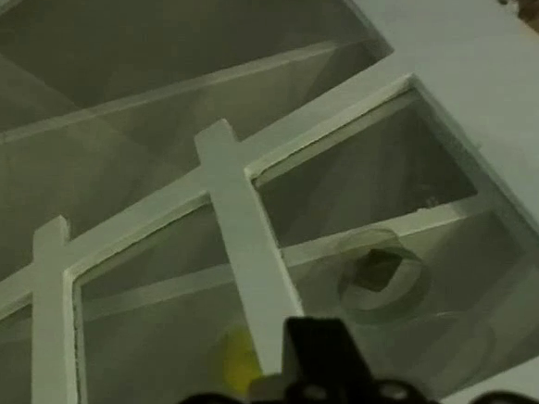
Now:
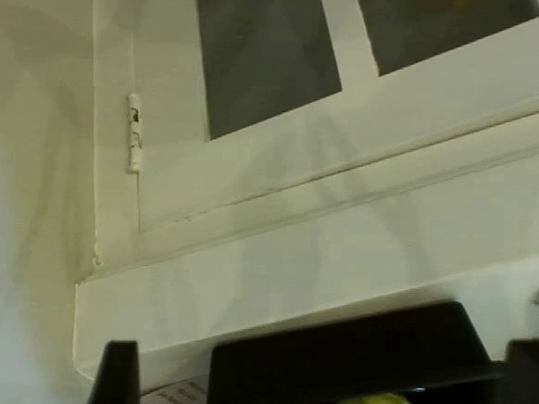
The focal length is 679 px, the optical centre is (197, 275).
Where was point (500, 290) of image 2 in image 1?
out of view
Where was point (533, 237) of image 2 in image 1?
out of view
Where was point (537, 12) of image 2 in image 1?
out of view
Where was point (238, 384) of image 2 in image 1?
out of view
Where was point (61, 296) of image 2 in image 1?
out of view
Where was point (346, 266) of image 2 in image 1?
out of view
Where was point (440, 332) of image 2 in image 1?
out of view
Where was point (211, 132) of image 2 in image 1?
out of view
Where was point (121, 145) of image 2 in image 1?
out of view
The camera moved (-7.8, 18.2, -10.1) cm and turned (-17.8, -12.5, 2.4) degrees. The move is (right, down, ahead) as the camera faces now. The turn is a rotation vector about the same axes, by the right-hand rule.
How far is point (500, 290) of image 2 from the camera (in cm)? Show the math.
In image 1: out of view, so can't triangulate
Estimated depth: about 37.0 cm
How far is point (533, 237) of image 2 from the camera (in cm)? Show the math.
In image 1: out of view, so can't triangulate
Estimated depth: about 34.9 cm
